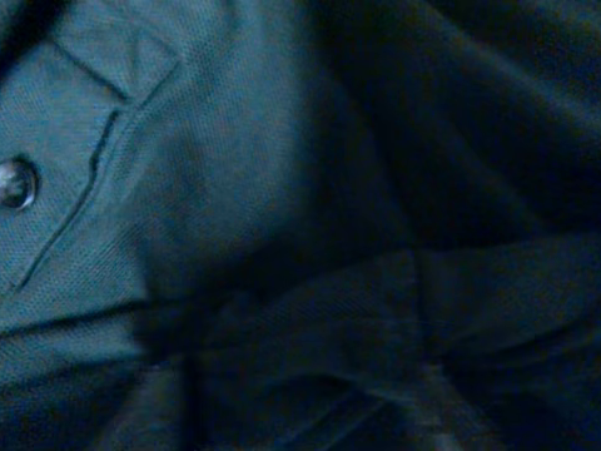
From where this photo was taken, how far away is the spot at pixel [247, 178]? 9.8 cm
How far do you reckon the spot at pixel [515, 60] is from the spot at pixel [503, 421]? 9.3 cm
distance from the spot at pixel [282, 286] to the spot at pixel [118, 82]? 6.1 cm
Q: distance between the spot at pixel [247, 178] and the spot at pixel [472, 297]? 6.3 cm
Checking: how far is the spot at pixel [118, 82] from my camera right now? 9.2 cm
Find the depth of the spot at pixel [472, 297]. 10.1 cm
